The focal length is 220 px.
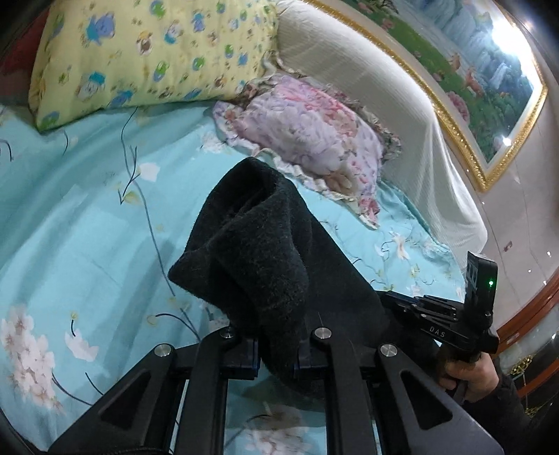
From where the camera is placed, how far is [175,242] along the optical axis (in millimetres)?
185

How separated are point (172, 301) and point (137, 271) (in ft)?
0.122

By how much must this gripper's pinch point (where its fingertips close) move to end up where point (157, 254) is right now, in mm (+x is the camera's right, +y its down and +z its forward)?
(-100, -20, 36)

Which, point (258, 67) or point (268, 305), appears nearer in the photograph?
point (268, 305)

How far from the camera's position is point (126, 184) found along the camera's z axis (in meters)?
0.177

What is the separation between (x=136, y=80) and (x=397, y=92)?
59.3 cm

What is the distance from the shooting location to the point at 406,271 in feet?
1.638

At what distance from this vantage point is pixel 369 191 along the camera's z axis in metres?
0.494

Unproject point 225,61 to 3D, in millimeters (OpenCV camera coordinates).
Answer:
(-82, -296, 270)

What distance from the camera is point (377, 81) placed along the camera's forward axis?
410mm

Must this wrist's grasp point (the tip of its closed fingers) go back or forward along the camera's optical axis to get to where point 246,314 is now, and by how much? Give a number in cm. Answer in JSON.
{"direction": "back", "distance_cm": 4.5}

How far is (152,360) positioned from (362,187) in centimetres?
51.6

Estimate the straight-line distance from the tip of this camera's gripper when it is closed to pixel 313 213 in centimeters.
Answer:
26.1

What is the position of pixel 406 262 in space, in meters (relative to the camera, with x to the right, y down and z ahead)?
(0.377, 0.071, 0.532)

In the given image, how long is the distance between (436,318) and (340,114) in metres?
0.451

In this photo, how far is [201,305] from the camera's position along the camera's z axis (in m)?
0.166

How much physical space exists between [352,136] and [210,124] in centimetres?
32.1

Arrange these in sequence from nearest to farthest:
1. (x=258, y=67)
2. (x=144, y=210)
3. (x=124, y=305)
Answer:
(x=124, y=305)
(x=144, y=210)
(x=258, y=67)

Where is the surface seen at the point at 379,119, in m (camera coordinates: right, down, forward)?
(0.284, -0.319, 0.473)

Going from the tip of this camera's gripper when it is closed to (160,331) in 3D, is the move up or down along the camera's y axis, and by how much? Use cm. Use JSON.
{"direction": "down", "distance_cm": 3.4}

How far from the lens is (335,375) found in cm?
5.5

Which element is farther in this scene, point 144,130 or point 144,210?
point 144,130

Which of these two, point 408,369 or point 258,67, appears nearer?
point 408,369

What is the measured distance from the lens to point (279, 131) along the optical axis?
1.271 ft

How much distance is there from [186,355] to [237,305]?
0.030 meters

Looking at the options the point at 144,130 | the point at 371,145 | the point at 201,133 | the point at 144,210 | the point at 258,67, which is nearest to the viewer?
the point at 144,210

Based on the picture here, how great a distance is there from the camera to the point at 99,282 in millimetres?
120
